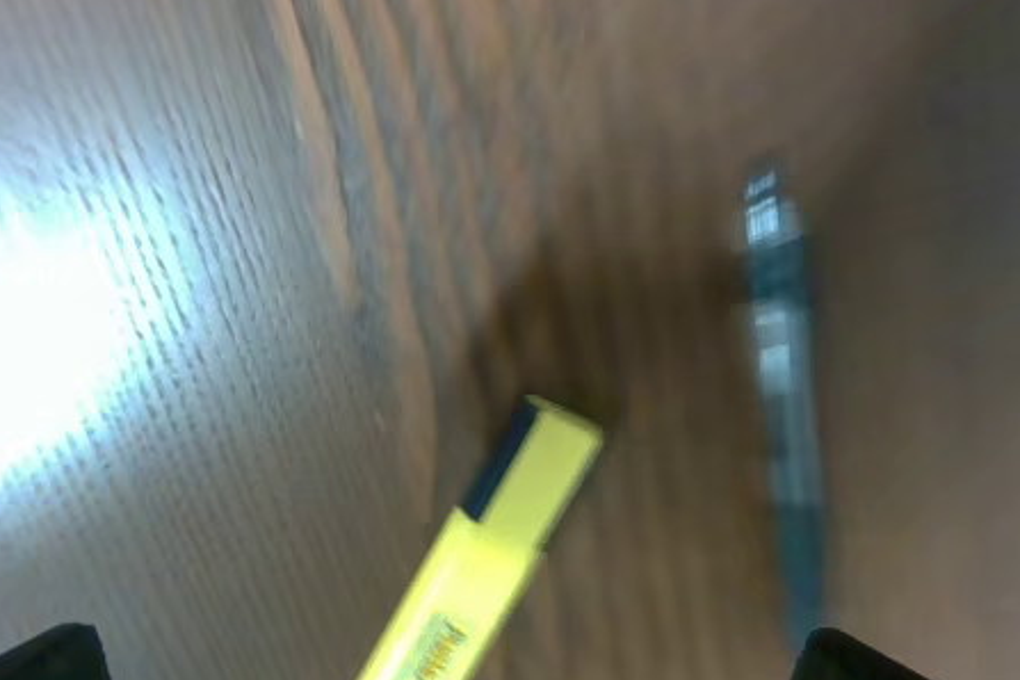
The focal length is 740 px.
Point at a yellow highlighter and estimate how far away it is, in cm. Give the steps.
Location: (487, 553)
Edges: (423, 566), (508, 614)
Span in pixels = sqrt((508 - 423)**2 + (614 - 566)**2) = 98 px
Actual span ~ 2.6 cm
Depth = focal length * actual span / span in pixels = 740 * 2.6 / 98 = 19.6 cm
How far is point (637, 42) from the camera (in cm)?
17.0
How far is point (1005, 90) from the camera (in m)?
0.18
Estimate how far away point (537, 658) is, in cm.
21.6
